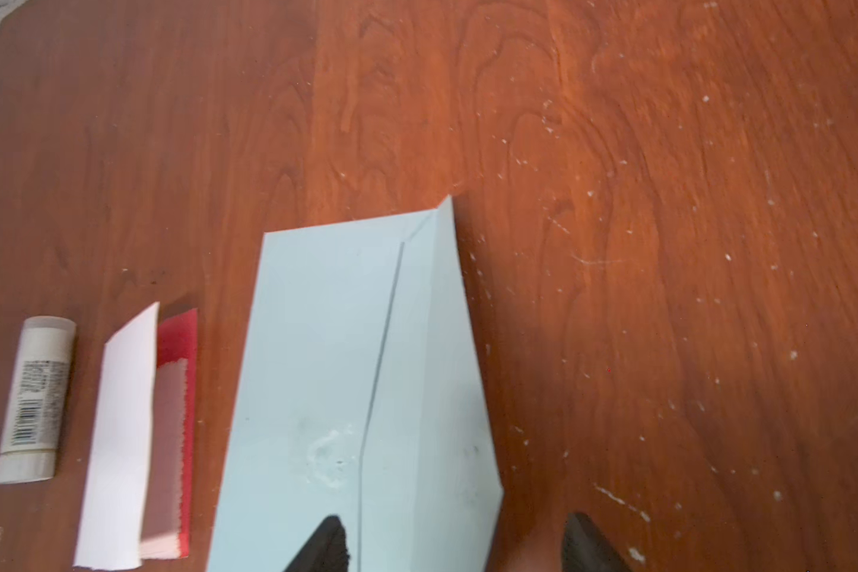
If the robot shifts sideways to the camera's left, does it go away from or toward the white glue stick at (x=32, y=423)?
toward

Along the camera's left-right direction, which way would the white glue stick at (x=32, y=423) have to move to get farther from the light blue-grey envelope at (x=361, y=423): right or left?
left

